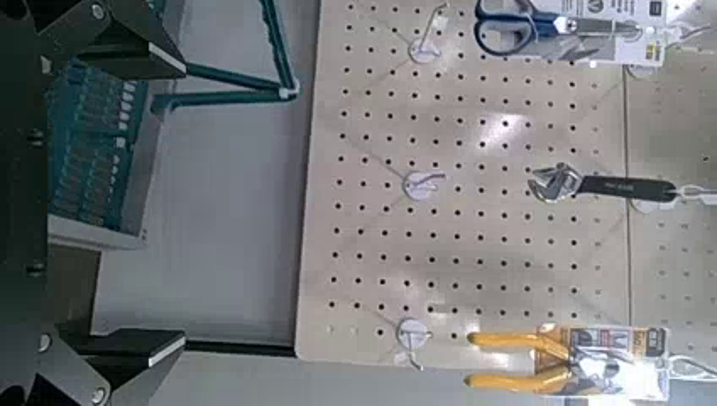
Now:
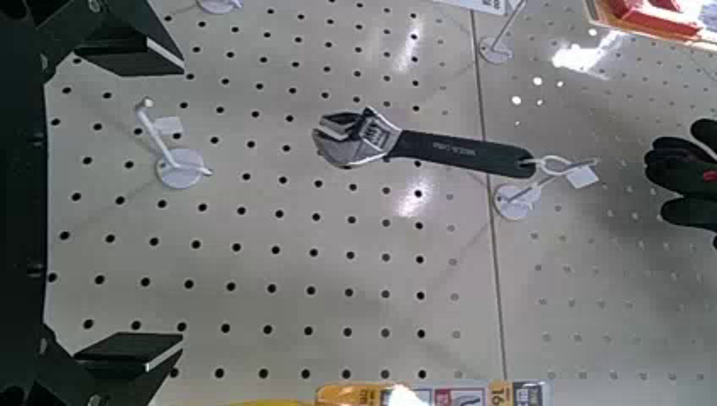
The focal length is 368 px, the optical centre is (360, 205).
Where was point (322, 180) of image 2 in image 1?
[506, 189]
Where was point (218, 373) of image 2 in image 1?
[454, 310]
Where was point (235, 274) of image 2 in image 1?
[458, 253]
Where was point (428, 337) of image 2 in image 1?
[578, 293]
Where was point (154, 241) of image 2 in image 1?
[409, 233]
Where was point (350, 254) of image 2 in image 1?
[527, 240]
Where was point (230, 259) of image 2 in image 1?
[454, 244]
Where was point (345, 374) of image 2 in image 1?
[526, 313]
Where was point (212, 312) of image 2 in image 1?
[446, 276]
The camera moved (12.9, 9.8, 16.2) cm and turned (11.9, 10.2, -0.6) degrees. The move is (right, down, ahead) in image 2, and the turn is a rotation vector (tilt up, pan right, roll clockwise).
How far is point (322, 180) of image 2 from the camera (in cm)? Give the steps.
Match in image 1: (506, 189)
Lens distortion: small
Without the rotation = (506, 189) rotated by (-11.9, -10.2, 0.6) degrees = (435, 266)
Disparity in x = 435 − 322 = 113 px
Pixels from centre = 435 − 360 = 75 px
Depth = (focal length × move right − pixels from centre × move ahead) / disparity = (368 × 12.9 − 75 × 16.2) / 113 = (4747.2 − 1215) / 113 = 3532.2 / 113 = 31.3 cm
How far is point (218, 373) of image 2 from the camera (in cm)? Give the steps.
Match in image 1: (454, 310)
Lens distortion: small
Without the rotation = (454, 310) rotated by (-11.9, -10.2, 0.6) degrees = (390, 395)
Disparity in x = 390 − 218 = 172 px
Pixels from centre = 390 − 360 = 30 px
Depth = (focal length × move right − pixels from centre × move ahead) / disparity = (368 × 12.9 − 30 × 16.2) / 172 = (4747.2 − 486) / 172 = 4261.2 / 172 = 24.8 cm
